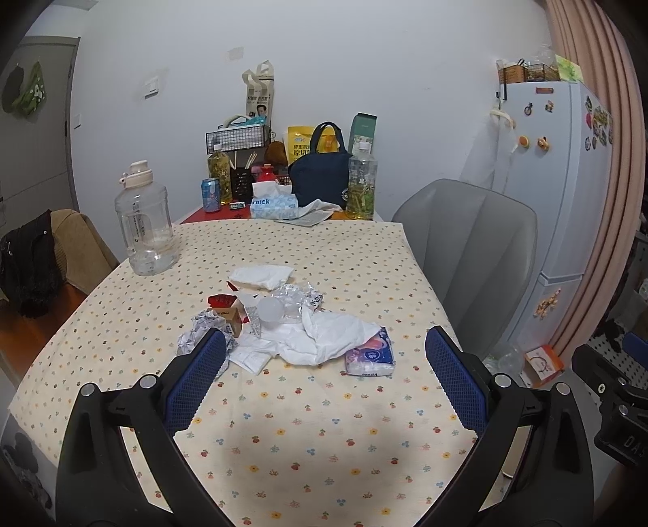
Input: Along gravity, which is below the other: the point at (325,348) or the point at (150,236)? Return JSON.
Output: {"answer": "point at (325,348)"}
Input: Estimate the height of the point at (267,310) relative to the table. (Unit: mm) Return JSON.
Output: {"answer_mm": 36}
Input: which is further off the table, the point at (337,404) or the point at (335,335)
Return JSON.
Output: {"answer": "point at (335,335)"}
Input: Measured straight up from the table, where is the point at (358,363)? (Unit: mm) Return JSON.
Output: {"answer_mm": 17}
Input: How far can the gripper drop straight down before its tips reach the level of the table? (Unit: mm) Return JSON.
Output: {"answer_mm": 147}
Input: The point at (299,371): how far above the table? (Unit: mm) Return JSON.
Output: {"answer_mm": 0}
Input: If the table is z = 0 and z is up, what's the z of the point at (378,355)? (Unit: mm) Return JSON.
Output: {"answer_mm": 16}
